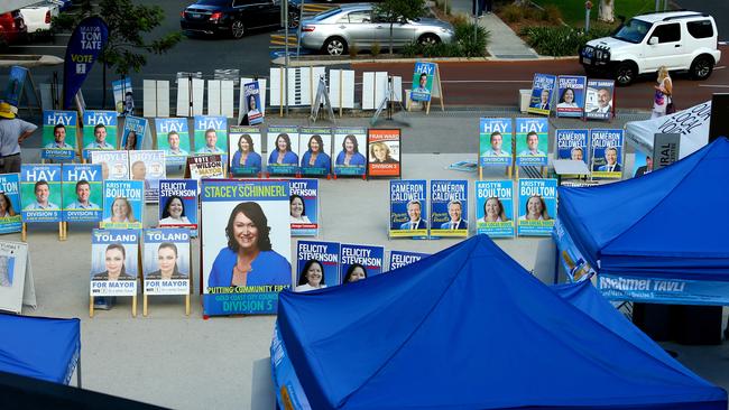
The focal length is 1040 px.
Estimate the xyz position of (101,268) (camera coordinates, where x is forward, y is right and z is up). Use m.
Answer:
(12.08, -3.06, -0.74)

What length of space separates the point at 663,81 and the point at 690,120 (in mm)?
4110

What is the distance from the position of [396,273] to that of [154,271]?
4.90 metres

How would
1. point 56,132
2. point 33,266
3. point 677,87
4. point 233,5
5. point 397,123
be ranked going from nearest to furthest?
point 33,266, point 56,132, point 397,123, point 677,87, point 233,5

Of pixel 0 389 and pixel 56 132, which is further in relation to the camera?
pixel 56 132

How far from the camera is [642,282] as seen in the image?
9.57 meters

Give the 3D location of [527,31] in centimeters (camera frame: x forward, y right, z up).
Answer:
(3572, 561, 596)

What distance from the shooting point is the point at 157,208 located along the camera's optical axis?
54.1 ft

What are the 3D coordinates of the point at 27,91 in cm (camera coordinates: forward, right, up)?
(2373, -770, 260)

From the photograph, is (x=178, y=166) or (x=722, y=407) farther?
(x=178, y=166)

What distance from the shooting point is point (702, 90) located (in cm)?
2764

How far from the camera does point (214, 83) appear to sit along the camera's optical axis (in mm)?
23203

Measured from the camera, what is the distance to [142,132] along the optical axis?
1838 cm

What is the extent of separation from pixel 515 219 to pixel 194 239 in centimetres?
462

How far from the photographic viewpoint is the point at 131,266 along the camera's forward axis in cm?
1211

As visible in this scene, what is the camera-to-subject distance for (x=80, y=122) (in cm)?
2166

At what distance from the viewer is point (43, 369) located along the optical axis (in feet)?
22.8

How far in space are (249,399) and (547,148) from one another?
406 inches

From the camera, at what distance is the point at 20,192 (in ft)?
48.3

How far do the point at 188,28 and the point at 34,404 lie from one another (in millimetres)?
33965

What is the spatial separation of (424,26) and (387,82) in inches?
383

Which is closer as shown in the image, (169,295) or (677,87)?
(169,295)

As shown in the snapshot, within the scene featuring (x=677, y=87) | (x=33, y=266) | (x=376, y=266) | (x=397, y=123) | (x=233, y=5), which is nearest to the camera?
(x=376, y=266)
